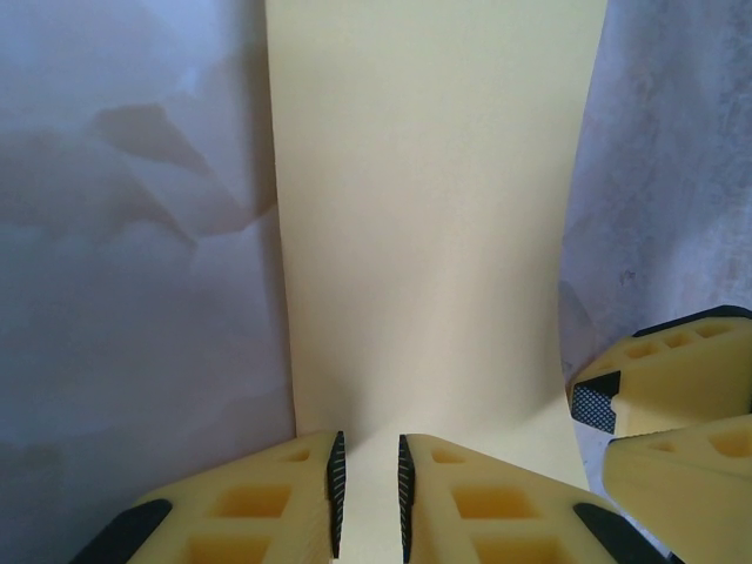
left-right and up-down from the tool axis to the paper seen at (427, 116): 1.1 centimeters right and 6.1 centimeters up
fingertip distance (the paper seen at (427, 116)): 7.1 centimeters
